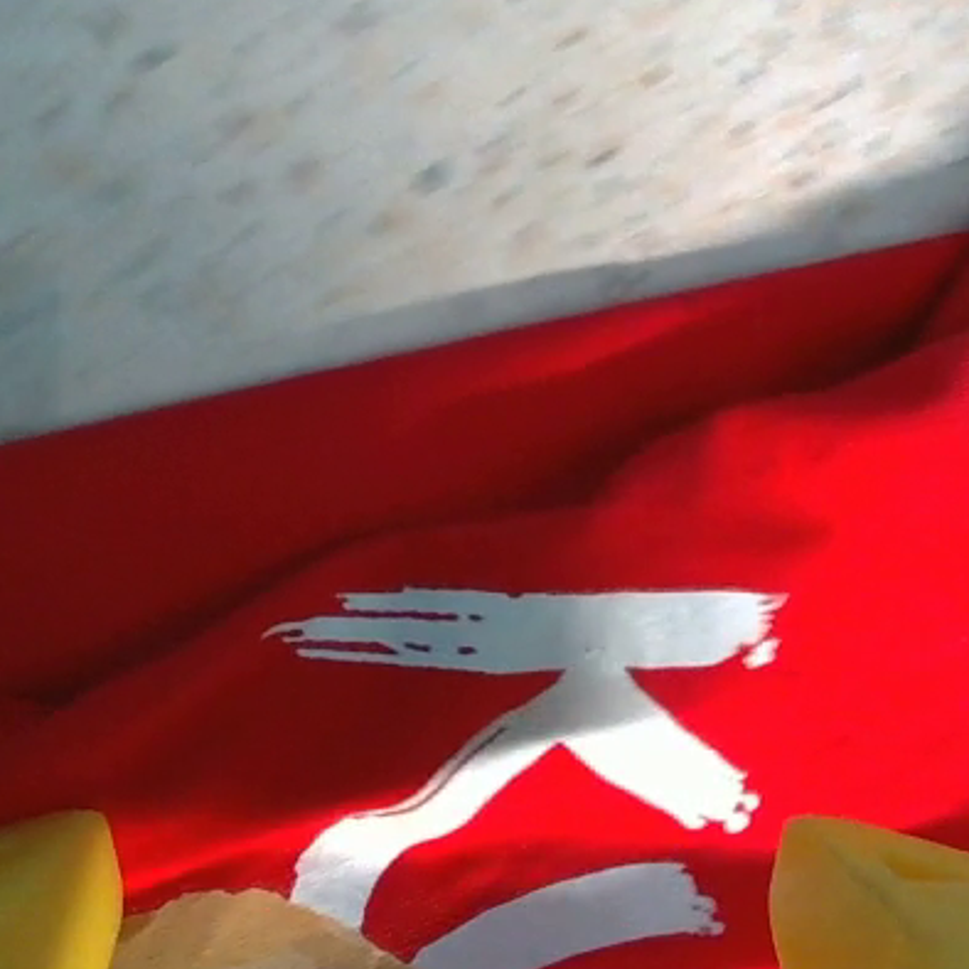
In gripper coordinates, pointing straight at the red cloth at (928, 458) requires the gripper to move up.
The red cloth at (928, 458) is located 87 mm from the end effector's fingertips.
